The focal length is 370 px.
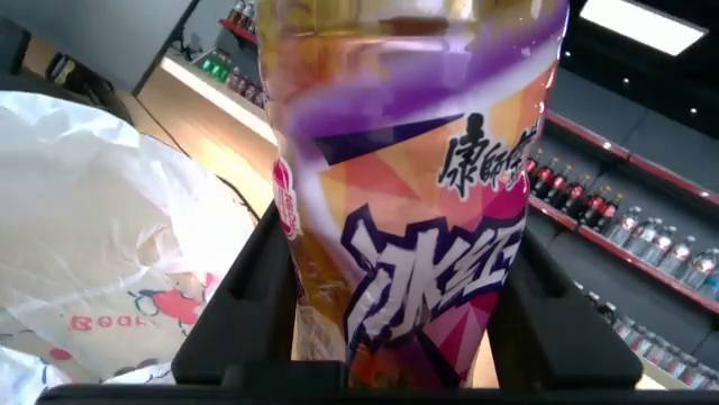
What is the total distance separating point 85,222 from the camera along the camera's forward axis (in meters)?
0.367

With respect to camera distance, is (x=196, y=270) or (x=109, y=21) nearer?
(x=196, y=270)

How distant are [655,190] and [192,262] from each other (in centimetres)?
219.3

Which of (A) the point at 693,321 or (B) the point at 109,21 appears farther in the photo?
(A) the point at 693,321

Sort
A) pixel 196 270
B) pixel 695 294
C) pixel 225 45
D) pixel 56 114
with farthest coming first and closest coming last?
pixel 225 45 → pixel 695 294 → pixel 196 270 → pixel 56 114

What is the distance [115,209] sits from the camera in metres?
0.377

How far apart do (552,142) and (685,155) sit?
615 mm

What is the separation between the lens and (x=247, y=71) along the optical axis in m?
2.091

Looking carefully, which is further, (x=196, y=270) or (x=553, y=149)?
(x=553, y=149)

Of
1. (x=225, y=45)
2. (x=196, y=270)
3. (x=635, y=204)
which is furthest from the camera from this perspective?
(x=225, y=45)

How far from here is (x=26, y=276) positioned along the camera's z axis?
29.6cm

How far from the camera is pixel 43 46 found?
68.6cm

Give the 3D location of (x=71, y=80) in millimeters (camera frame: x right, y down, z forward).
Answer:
(-577, -245, 731)

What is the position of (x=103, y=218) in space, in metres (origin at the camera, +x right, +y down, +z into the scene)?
(-0.264, 0.017, 0.378)

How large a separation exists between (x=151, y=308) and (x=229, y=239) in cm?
9.5

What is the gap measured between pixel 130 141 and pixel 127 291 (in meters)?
0.140

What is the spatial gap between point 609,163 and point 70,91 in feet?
7.417

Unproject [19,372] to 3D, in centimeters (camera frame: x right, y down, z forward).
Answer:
(-18.6, 9.3, 20.1)

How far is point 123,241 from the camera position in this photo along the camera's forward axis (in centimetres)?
39.0

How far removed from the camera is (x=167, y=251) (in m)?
0.398

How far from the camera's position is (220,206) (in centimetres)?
39.5

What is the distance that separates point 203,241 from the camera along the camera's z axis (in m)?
0.391

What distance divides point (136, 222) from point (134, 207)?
0.020 metres
